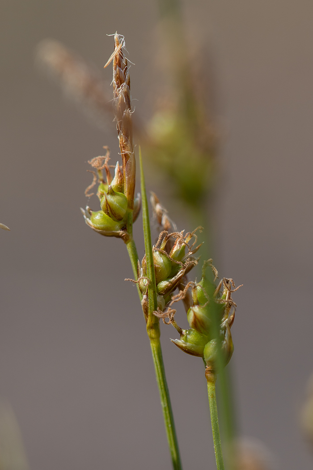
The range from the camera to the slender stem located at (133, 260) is 6.1 cm.
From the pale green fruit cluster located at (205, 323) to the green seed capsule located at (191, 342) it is 0.2 cm.
